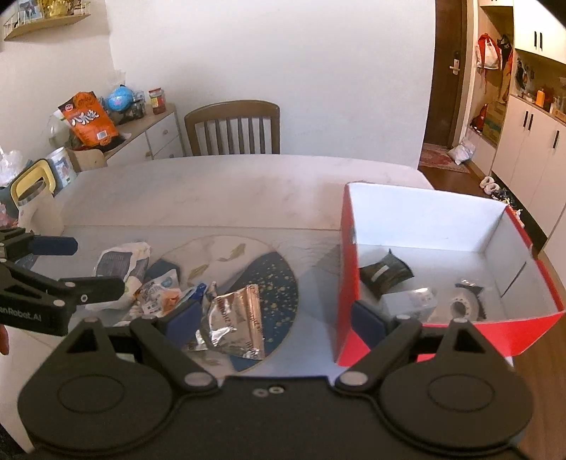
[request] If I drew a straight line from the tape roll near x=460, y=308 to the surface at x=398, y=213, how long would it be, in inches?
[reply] Straight line: 6.4 inches.
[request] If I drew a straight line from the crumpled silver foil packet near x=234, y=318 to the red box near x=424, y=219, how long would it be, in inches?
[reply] Straight line: 11.6 inches.
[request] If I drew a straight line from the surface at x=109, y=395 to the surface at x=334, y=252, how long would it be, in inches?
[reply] Straight line: 14.1 inches.
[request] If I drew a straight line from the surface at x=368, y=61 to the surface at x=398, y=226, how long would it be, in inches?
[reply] Straight line: 35.8 inches.
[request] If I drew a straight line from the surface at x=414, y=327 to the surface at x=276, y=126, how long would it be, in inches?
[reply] Straight line: 46.4 inches.
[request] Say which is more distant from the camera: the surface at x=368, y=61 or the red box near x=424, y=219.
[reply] The surface at x=368, y=61 sits farther back.
